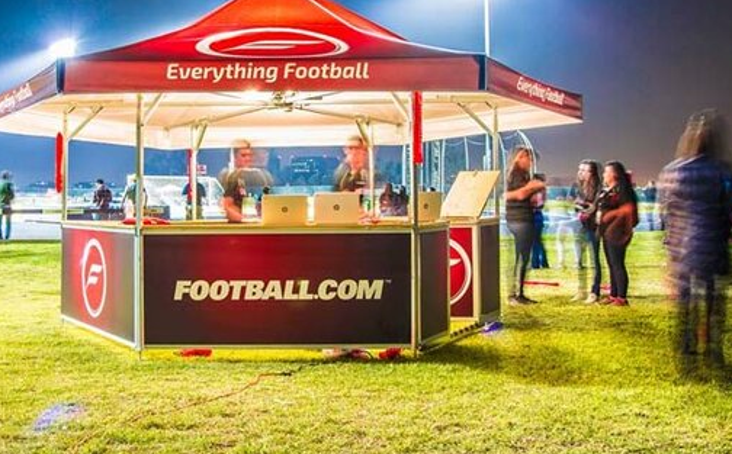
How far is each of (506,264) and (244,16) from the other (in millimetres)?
10072

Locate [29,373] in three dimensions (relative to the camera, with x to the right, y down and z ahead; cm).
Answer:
(-282, 124, 632)

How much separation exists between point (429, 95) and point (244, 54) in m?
2.98

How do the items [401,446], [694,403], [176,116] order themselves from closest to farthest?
[401,446]
[694,403]
[176,116]

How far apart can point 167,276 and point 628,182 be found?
654cm

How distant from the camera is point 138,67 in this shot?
20.7 ft

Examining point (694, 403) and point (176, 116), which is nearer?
point (694, 403)

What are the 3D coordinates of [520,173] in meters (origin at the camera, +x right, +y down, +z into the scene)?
(2.01, -0.72, 10.50)

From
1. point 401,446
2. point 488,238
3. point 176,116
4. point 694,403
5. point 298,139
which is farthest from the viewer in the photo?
point 298,139

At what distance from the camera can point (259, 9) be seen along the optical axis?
7725mm

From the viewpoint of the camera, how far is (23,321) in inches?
351

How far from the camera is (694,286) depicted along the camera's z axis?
21.1 feet

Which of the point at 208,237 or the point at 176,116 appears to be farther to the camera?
the point at 176,116

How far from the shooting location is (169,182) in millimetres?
29603

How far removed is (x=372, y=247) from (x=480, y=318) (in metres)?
2.29

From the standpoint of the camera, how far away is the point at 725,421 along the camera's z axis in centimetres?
548

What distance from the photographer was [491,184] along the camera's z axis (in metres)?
9.09

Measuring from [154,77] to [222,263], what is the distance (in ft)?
5.84

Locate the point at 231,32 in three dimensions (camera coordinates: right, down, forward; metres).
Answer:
(-1.18, -1.71, 6.65)

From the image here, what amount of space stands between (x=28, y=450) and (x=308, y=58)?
3765mm

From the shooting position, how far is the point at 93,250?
7.78 meters

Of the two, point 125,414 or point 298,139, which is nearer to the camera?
point 125,414

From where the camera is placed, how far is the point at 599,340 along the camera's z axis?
27.2ft
